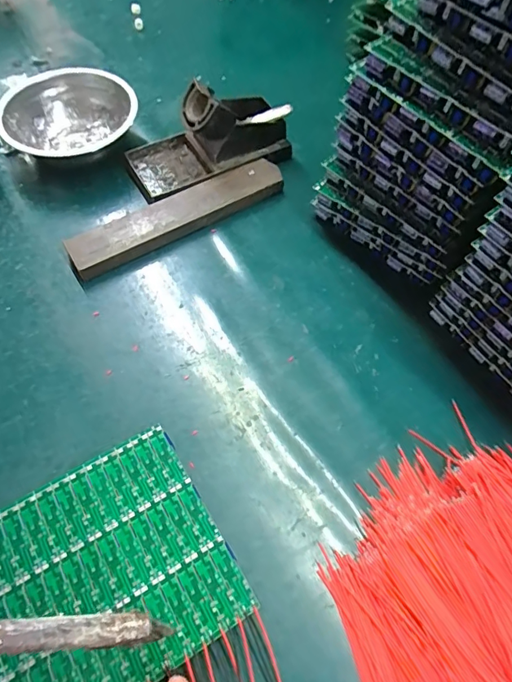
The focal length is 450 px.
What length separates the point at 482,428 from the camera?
32.3cm

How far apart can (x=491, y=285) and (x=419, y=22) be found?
0.170m

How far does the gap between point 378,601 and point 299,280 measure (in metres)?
0.238

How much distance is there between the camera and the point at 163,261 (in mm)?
386

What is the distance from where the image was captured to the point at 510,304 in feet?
0.957

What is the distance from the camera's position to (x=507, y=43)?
0.858 feet

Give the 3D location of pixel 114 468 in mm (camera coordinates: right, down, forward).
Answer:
(-91, 82, 283)

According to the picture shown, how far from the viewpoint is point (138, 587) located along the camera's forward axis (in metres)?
0.251

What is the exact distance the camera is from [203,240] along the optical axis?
0.398m

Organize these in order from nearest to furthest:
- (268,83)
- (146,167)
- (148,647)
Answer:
(148,647) → (146,167) → (268,83)

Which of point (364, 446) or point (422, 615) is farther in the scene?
point (364, 446)

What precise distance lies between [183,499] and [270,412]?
3.38 inches

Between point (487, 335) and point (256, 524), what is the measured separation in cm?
20.8

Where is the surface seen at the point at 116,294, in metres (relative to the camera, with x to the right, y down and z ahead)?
(-0.114, -0.038, 0.364)

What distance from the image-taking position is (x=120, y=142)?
0.410 m

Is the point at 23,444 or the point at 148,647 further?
the point at 23,444

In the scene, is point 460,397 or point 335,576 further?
point 460,397

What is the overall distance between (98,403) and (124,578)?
11.8cm

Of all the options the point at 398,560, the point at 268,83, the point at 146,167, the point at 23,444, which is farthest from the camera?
the point at 268,83

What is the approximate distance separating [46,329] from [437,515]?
1.004ft

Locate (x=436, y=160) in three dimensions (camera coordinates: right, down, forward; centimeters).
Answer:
(11.6, -11.6, 29.3)

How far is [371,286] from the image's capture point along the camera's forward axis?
1.252 ft

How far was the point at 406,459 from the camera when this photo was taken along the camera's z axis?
307mm
